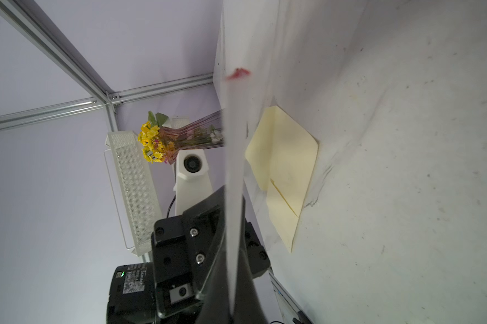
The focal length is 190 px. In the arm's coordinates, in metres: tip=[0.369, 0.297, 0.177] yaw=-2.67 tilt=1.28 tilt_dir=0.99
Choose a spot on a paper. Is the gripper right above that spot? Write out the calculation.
Paper: at (282, 149)
Where the gripper would land: (457, 169)
Gap right in the image: about -0.152 m
Gap up in the image: about -0.171 m (measured parallel to the ground, though from here the point appears above the landing spot)
Image right, in the arm's axes = (cos(yaw), sin(yaw)) = (cos(-2.67), sin(-2.67)) = (-0.891, -0.454)
Image up, in the arm's axes = (-sin(yaw), cos(yaw)) = (0.454, -0.891)
Move = gap right * image right + gap up * image up = -0.152 * (-0.891, -0.454) + (-0.171) * (0.454, -0.891) = (0.058, 0.221) m
Target = tip + move = (0.369, 0.297) + (0.058, 0.221) = (0.427, 0.518) m
Length of the move = sqrt(0.058^2 + 0.221^2) = 0.228 m
Lined up (within 0.02 m)? 0.228 >= 0.02, so no
